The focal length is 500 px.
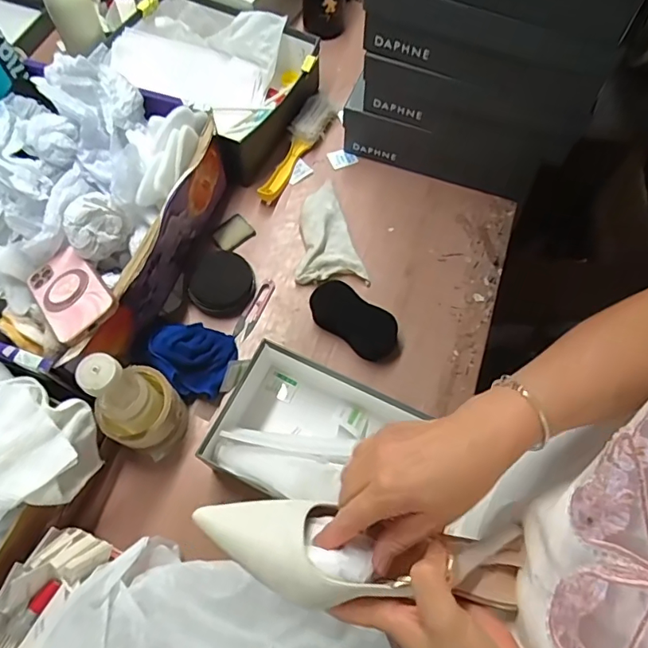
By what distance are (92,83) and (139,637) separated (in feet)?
2.01

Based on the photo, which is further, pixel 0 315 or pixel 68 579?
pixel 0 315

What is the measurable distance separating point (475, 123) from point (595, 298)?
27.83 inches

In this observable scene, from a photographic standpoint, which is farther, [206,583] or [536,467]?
[206,583]

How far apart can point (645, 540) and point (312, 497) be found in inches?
12.77

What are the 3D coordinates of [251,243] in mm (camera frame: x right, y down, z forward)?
(-111, -122, 769)

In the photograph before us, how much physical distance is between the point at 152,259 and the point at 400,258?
0.35 m

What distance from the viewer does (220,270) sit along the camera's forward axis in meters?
0.71

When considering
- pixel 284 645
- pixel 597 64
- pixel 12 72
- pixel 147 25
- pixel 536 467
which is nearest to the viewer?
pixel 536 467

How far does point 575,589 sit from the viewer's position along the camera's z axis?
0.29 meters

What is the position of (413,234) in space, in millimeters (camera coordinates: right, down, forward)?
(134, -134, 758)

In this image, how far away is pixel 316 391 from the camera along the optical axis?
0.67m

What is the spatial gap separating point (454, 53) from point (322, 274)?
325 mm

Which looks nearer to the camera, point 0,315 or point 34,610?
point 34,610

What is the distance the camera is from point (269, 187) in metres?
0.79

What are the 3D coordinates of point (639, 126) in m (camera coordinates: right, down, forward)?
(0.690, -0.431, 1.103)

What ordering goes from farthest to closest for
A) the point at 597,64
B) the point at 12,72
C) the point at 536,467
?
the point at 12,72, the point at 597,64, the point at 536,467

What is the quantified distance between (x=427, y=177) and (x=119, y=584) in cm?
67.9

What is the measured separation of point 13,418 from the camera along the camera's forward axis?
19.75 inches

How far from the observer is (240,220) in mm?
772

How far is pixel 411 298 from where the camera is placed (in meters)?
0.73

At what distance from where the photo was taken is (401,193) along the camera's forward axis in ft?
2.59

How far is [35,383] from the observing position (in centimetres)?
52.7
